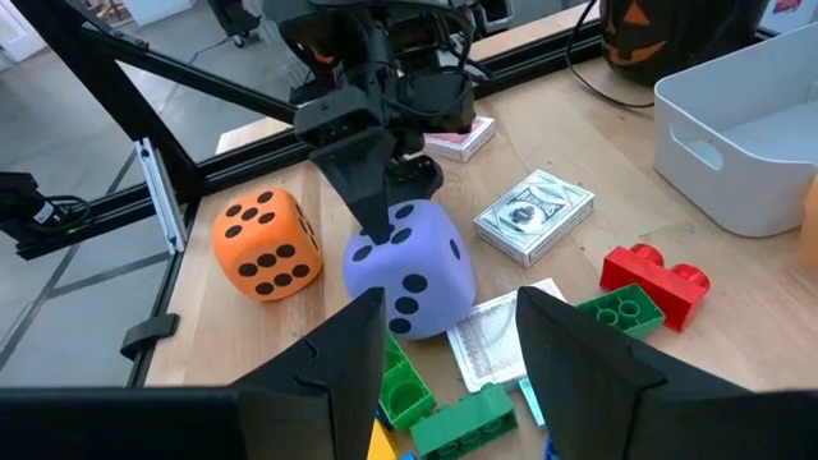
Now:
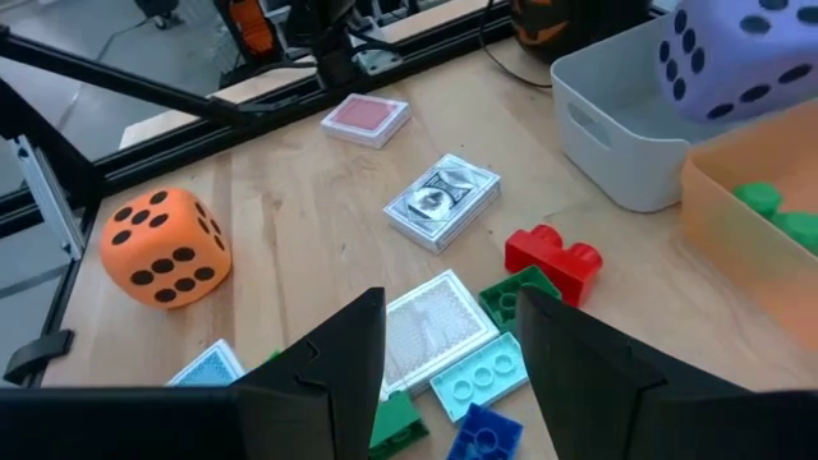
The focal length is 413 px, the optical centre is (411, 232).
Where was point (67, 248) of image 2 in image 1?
[173, 240]
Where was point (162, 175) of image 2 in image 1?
[256, 178]
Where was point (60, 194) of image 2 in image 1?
[171, 191]
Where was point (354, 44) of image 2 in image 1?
[442, 60]
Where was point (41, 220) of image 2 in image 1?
[154, 213]
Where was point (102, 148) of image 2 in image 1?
hidden
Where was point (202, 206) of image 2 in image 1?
[300, 208]
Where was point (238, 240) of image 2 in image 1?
[327, 242]
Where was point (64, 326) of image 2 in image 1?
[170, 310]
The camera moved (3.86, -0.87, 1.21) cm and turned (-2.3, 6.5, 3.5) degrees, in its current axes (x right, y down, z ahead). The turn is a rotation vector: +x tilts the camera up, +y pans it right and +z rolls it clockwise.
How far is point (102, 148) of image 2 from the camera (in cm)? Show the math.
In image 1: hidden, so can't triangulate
Estimated depth: about 238.6 cm
